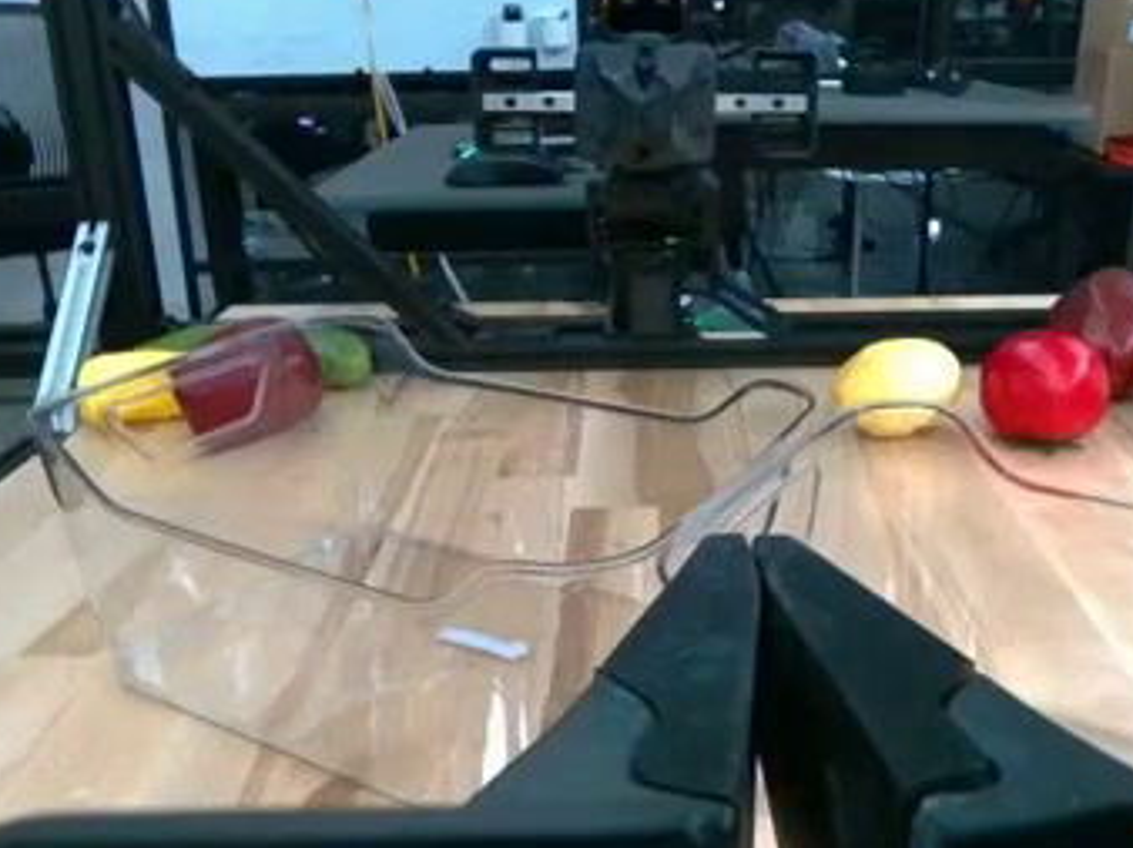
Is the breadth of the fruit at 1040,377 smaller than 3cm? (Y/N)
N

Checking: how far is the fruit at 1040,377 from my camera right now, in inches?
24.0in

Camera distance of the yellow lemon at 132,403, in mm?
647mm

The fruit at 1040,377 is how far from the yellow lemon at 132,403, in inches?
20.8in

